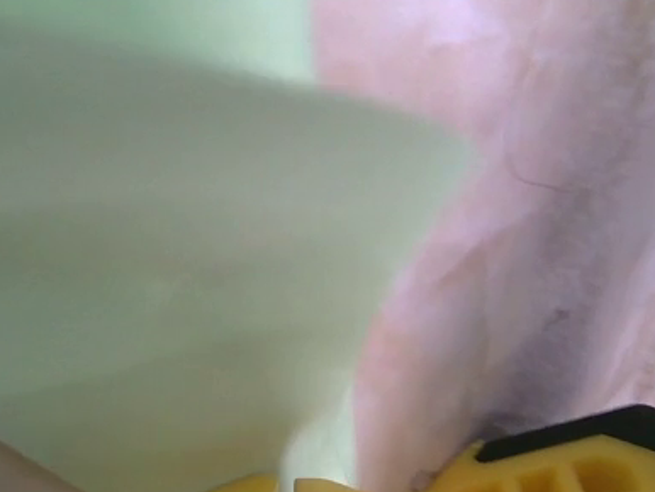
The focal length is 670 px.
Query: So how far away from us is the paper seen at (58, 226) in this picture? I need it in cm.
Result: 5.9
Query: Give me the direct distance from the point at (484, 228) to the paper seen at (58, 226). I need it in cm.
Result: 7.9
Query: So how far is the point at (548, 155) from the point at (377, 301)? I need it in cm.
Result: 5.0
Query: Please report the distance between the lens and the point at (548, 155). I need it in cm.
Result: 12.9
